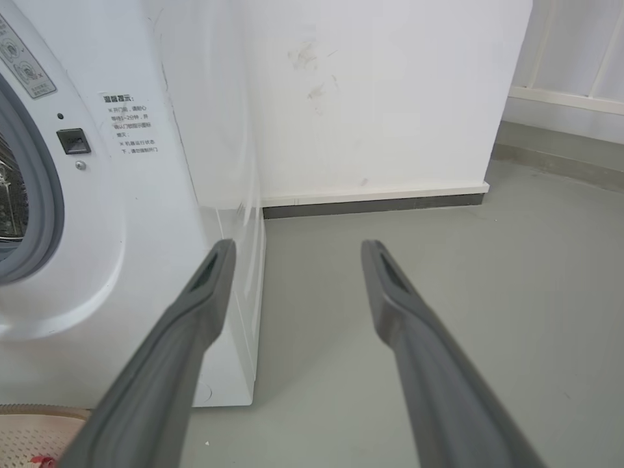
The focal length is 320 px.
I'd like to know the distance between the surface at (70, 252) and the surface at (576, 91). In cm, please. Straight-line distance, the surface at (70, 252) to the surface at (576, 91): 162.2 centimetres.
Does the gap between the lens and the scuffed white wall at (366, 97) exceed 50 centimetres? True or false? True.
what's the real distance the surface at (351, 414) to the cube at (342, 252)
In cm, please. This photo doesn't show any cube.
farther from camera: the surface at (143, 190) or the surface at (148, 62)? Given the surface at (143, 190) and the surface at (148, 62), the farther one from the lens is the surface at (143, 190).
